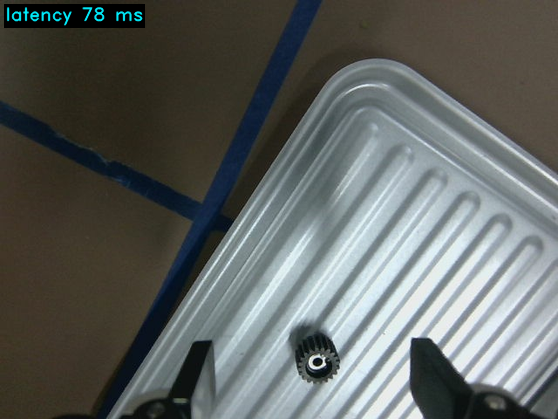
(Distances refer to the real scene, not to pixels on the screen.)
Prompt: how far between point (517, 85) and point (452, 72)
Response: 3.1 cm.

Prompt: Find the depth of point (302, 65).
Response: 18.5 cm.

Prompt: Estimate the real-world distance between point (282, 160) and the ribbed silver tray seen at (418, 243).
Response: 7.9 cm.

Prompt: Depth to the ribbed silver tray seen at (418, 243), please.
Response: 20.0 cm.

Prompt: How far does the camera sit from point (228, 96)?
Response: 18.8 cm.

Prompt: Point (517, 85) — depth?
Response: 18.7 cm.

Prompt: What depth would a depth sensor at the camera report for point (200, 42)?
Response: 18.3 cm.

